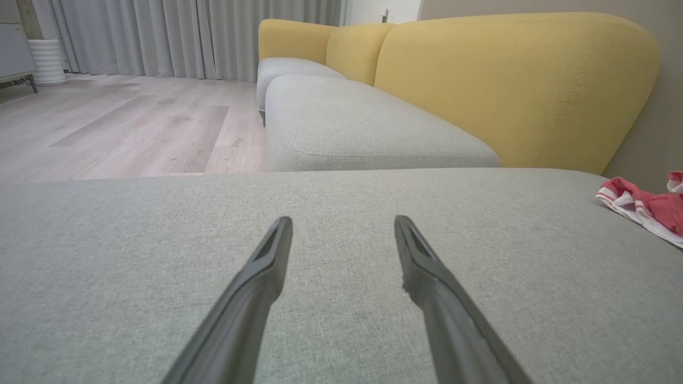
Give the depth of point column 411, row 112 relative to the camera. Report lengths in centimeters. 79.2 cm
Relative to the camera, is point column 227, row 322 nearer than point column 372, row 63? Yes
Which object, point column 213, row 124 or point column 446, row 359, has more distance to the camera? Point column 213, row 124
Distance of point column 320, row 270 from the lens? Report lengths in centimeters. 18.3 cm
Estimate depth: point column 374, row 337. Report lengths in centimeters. 14.6 cm
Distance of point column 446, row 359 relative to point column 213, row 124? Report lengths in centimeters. 184.0 cm
